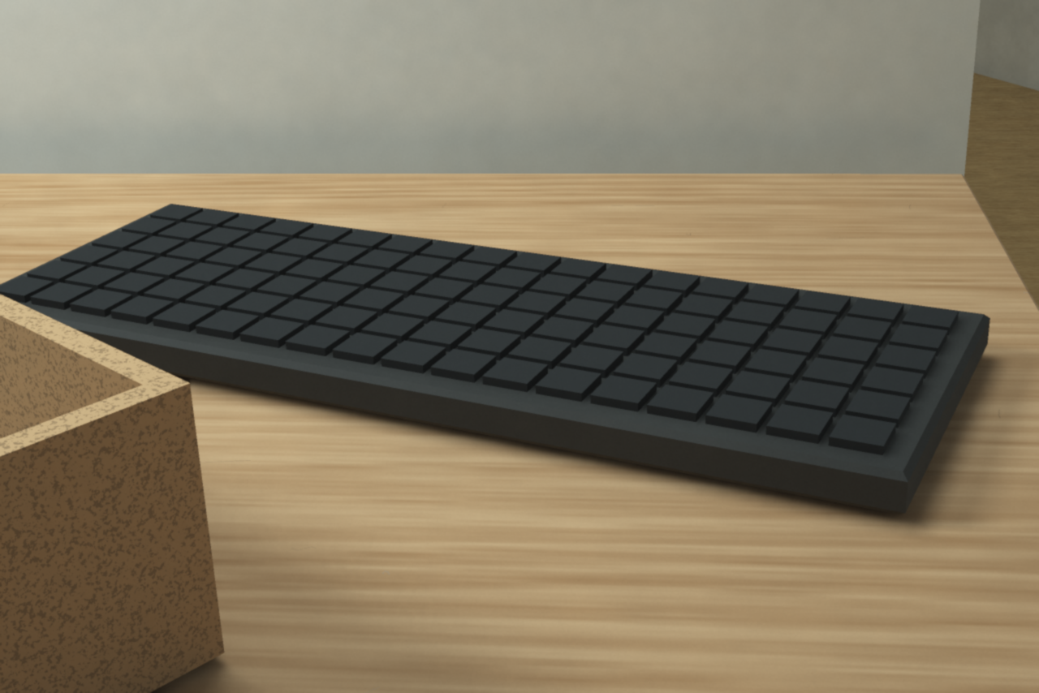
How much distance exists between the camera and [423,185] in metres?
0.747

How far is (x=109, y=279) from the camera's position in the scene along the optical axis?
0.584 meters

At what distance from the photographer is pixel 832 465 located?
43.8 centimetres

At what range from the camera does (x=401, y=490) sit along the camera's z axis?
1.521ft

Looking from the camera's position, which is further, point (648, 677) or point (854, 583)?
point (854, 583)

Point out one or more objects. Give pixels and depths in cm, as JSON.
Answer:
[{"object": "keyboard", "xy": [533, 346], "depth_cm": 51.2}]

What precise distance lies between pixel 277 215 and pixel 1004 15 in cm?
296.0

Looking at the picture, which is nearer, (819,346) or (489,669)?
(489,669)

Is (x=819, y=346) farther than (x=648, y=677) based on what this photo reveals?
Yes

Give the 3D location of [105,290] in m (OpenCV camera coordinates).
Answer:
(-0.156, -0.021, 0.572)

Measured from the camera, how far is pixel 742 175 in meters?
0.746

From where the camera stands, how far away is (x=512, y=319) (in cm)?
53.5

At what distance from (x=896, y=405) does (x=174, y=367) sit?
249 millimetres

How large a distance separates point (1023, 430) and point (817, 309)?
0.276 ft

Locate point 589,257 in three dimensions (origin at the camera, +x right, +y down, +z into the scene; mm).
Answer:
(30, -38, 646)

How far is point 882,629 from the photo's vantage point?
389 millimetres

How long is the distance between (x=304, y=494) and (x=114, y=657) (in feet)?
0.370

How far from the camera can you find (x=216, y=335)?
536mm
